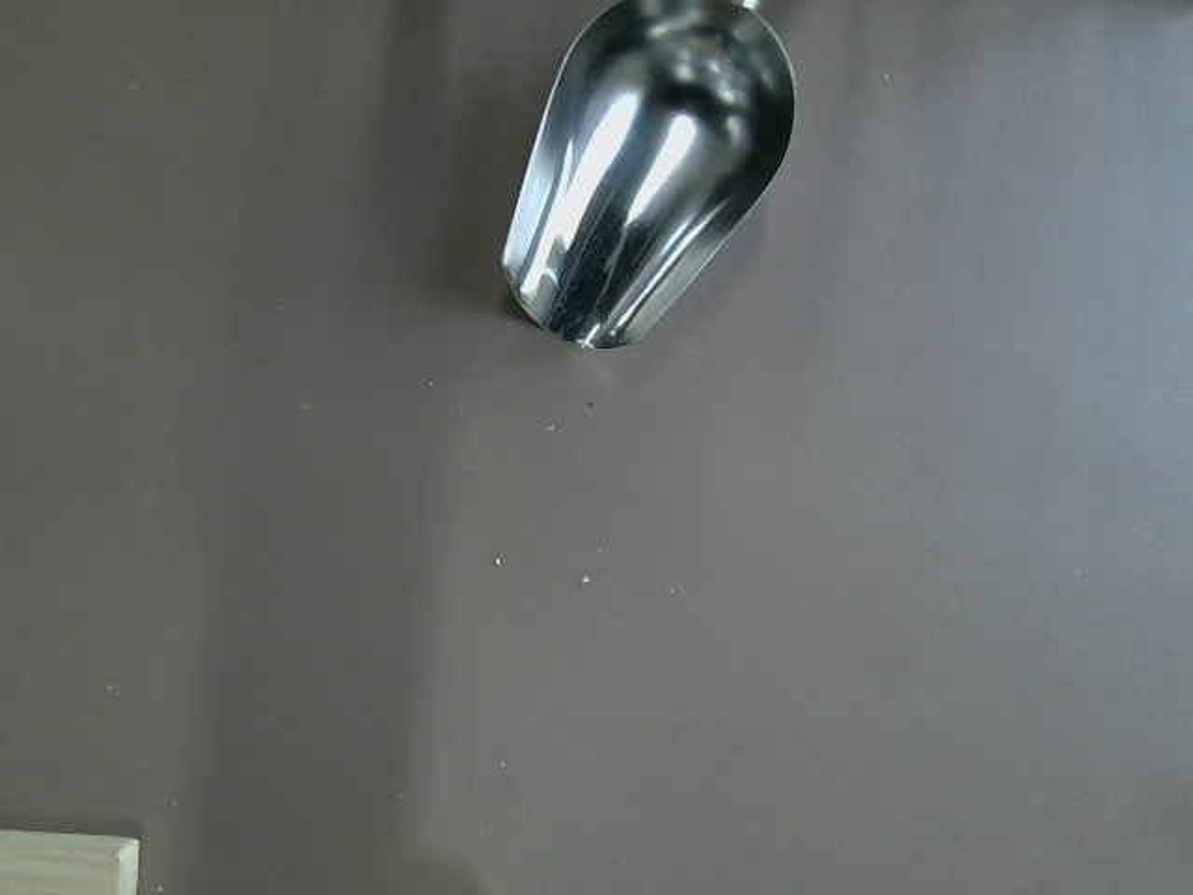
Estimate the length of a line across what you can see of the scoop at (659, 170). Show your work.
Real size ~ 9.2 cm
Opposite edges: (539, 130), (754, 202)
Apparent size = sqrt((754 - 539)**2 + (202 - 130)**2) = 227 px
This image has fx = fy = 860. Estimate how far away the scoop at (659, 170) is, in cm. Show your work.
Distance from the camera = focal length * real size / apparent size = 860 * 9.2 / 227 = 34.9 cm
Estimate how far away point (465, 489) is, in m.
0.38
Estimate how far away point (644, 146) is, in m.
0.36
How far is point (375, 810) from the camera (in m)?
0.37
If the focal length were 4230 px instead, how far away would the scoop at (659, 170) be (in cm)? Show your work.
Distance from the camera = focal length * real size / apparent size = 4230 * 9.2 / 227 = 171.4 cm
